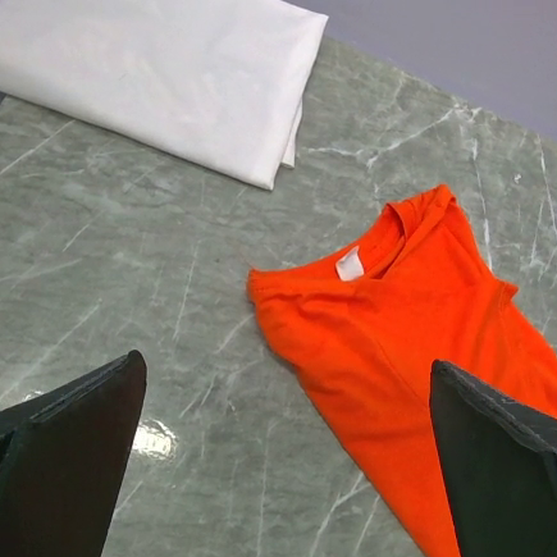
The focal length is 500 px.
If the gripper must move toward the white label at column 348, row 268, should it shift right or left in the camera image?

right

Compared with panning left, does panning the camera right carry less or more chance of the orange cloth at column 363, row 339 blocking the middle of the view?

more

